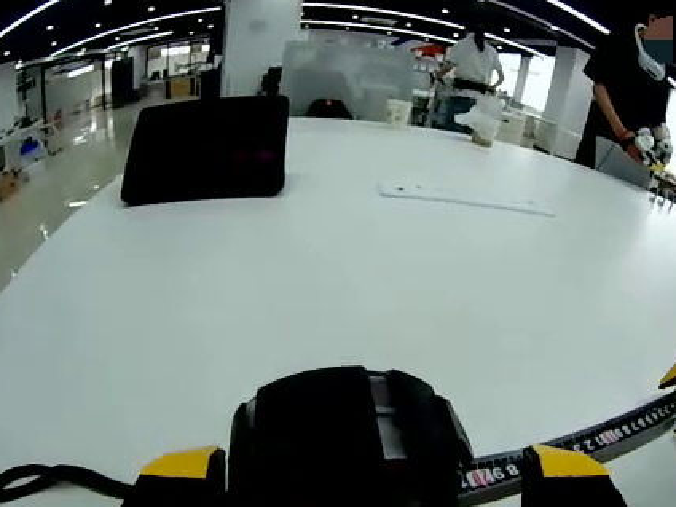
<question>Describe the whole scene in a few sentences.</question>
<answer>A large white table fills most of the view, with a black tape measure at the near edge, its dark numbered tape pulled out to the right between yellow-and-black gripper tips. Further back on the table are a black tablet-like panel, a thin white strip, a pale cup and a whitish plastic bag. Behind it is a bright open office with ceiling light strips, where one person in a white top stands near the back and another in dark clothes works at the right.</answer>
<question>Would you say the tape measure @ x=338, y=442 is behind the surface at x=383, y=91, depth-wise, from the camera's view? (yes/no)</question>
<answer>No.</answer>
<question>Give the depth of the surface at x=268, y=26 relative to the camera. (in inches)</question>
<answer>167.0 inches.</answer>
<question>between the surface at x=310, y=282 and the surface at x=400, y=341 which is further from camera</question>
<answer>The surface at x=310, y=282.</answer>
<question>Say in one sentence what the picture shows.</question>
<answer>A wide-angle view from a gripper shows a partly extended black tape measure at a white table in an open office, with two people standing in the background.</answer>
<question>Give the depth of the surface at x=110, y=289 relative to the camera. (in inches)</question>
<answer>10.4 inches.</answer>
